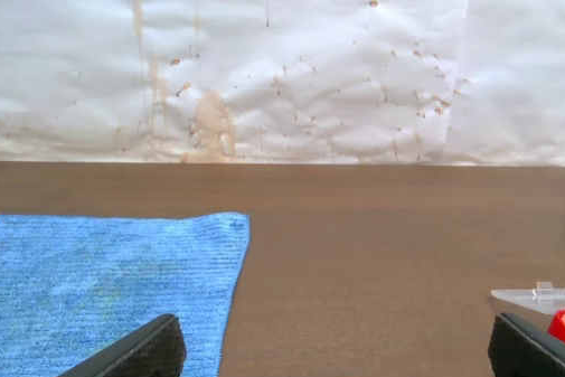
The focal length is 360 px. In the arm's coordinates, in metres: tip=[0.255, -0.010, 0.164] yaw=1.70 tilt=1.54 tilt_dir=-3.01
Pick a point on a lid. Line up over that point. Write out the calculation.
Lid: pixel (548, 300)
Spot straight below the gripper: below the image
Gap right in the image ~ 0.212 m
Gap up in the image ~ 0.210 m
Image right, in the arm's axes = (cos(yaw), sin(yaw)) = (cos(1.70), sin(1.70)) = (-0.129, 0.992)
Image up, in the arm's axes = (-sin(yaw), cos(yaw)) = (-0.992, -0.129)
Move = gap right * image right + gap up * image up = 0.212 * (-0.129, 0.992) + 0.210 * (-0.992, -0.129) = (-0.236, 0.183) m
Goal = tip + move = (0.255, -0.010) + (-0.236, 0.183) = (0.019, 0.173) m
Length of the move = sqrt((-0.236)**2 + 0.183**2) = 0.299 m
Lined up before the move (within 0.02 m)? 0.299 >= 0.02, so no
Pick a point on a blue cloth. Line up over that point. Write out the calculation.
Blue cloth: pixel (83, 275)
Spot straight below the gripper: below the image
Gap right in the image ~ -0.243 m
Gap up in the image ~ 0.192 m
Image right, in the arm's axes = (cos(yaw), sin(yaw)) = (cos(1.70), sin(1.70)) = (-0.129, 0.992)
Image up, in the arm's axes = (-sin(yaw), cos(yaw)) = (-0.992, -0.129)
Move = gap right * image right + gap up * image up = -0.243 * (-0.129, 0.992) + 0.192 * (-0.992, -0.129) = (-0.159, -0.266) m
Goal = tip + move = (0.255, -0.010) + (-0.159, -0.266) = (0.096, -0.276) m
Length of the move = sqrt((-0.159)**2 + (-0.266)**2) = 0.310 m
Lined up before the move (within 0.02 m)? 0.310 >= 0.02, so no
